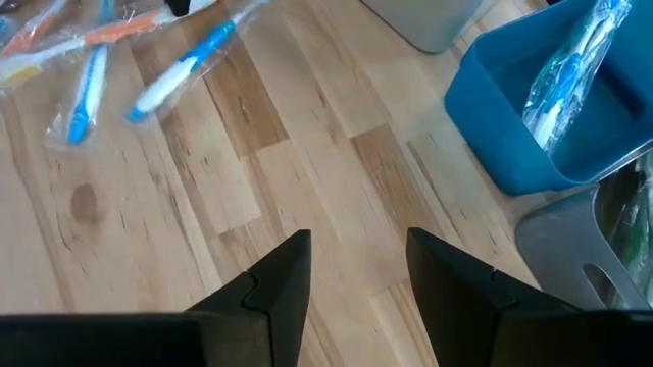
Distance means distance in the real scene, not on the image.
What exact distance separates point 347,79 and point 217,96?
4.32 inches

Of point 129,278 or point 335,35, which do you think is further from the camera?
point 335,35

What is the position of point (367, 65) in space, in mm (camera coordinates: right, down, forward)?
(31, -105, 295)

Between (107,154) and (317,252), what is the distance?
0.17 meters

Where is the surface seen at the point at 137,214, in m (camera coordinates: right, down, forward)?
(-0.137, 0.022, 0.230)

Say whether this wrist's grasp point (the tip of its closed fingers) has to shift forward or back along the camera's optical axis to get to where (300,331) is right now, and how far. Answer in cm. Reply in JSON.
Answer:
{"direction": "back", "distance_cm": 2.3}

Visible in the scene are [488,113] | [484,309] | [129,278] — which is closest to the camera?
[484,309]

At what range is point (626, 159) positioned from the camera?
0.763 feet

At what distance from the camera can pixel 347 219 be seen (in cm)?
24.9

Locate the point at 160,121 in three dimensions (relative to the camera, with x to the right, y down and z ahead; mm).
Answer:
(-132, -48, 252)

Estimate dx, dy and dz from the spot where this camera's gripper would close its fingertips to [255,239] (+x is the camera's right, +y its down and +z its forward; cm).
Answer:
(-6.5, 2.1, 12.6)

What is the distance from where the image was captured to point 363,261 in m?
0.24

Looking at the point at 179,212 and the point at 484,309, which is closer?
the point at 484,309

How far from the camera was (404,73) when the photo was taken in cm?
29.8

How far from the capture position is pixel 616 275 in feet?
0.65

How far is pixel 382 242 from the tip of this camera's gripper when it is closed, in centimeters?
14.3

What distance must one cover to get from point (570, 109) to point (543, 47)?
0.311ft

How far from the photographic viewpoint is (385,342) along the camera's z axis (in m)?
0.23

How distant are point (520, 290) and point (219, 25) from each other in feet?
0.99

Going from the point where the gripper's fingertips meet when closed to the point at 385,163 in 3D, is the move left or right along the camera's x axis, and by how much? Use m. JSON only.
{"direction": "right", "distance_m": 0.032}

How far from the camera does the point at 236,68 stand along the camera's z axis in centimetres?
27.6

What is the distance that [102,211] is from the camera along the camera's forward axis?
0.23 meters

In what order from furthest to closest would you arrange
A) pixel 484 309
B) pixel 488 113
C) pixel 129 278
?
pixel 488 113, pixel 129 278, pixel 484 309

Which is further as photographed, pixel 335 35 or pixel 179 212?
pixel 335 35

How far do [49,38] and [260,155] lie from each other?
0.633ft

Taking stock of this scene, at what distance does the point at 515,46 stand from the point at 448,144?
0.347 feet

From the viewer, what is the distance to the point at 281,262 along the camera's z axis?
7.8cm
